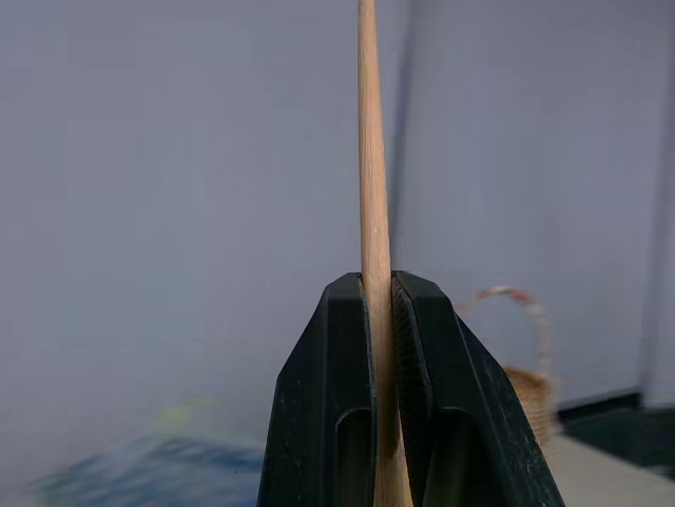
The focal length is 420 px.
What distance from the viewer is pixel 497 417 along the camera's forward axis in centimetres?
6.0

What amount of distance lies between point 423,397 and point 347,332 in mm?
16

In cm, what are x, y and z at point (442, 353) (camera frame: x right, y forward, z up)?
(1.7, 6.7, -1.5)

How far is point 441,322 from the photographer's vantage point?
2.86 inches

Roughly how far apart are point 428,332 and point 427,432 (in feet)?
0.05

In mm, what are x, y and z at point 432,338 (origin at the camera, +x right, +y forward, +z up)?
(16, 70, -13)

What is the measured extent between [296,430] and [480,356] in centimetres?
3.2

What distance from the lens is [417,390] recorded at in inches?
2.63

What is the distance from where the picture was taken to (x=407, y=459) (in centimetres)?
7.3

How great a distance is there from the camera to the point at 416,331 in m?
0.07

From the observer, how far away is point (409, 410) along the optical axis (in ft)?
0.23

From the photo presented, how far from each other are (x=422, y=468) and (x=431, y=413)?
0.01 meters

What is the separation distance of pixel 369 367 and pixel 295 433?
1.5cm

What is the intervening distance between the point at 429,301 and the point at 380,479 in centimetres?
3.6

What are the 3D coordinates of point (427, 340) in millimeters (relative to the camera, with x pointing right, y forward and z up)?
(15, 69, -14)

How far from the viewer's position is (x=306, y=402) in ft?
0.20

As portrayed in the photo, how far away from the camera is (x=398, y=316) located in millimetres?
83

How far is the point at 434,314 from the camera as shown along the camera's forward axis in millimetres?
74
